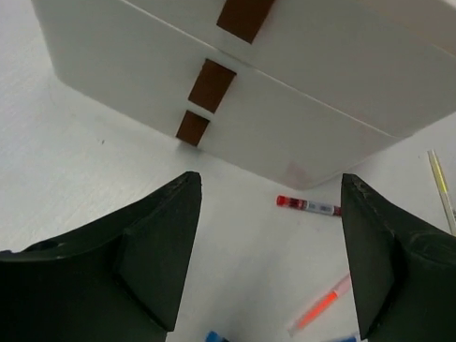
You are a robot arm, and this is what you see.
To get the orange pen at (302,320) onto the yellow pen at (440,178), is the required image direction down or up? Up.
Which lateral direction should the end effector move to get clear of the orange pen at (302,320)? Left.
Relative to the gripper, is the yellow pen at (440,178) on the right or the left in this photo? Right.
Compared to the dark blue pen at (215,341), is the orange pen at (302,320) more to the left or to the right in this photo? Right.
Is the dark blue pen at (215,341) positioned nearer to the camera than the yellow pen at (440,178), or farther away from it? Answer with closer or farther. Closer.
The yellow pen at (440,178) won't move. To reach it, does the dark blue pen at (215,341) go up or down in the image? Up.
